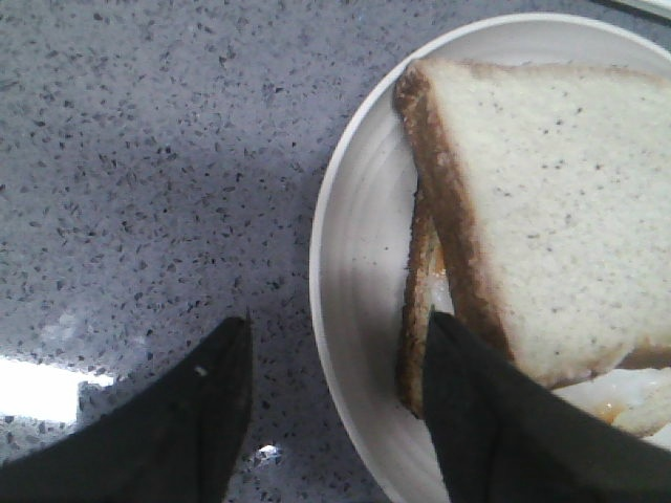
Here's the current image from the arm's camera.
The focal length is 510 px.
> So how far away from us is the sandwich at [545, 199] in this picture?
about 157 mm
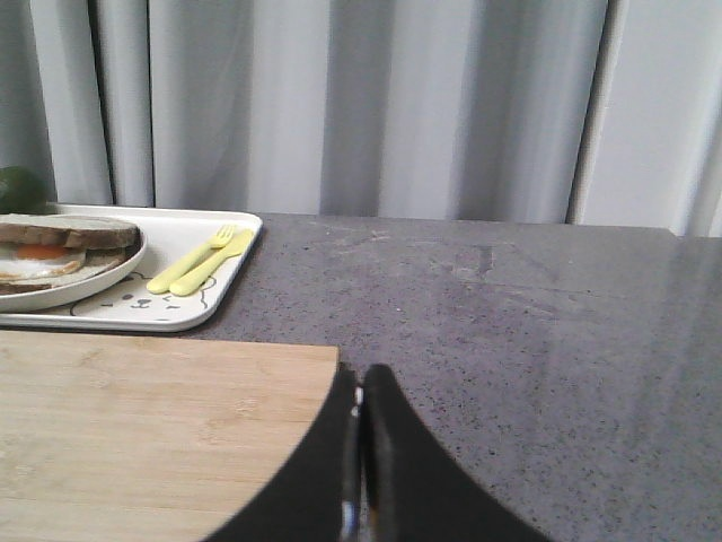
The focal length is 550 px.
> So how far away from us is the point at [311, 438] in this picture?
about 85 mm
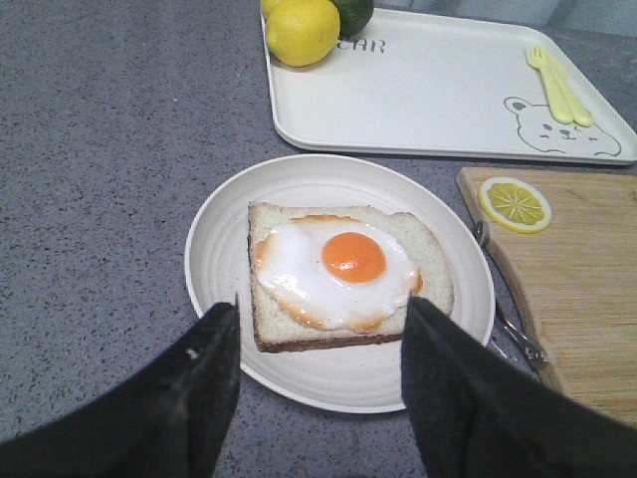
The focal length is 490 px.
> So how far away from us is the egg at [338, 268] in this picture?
about 309 mm
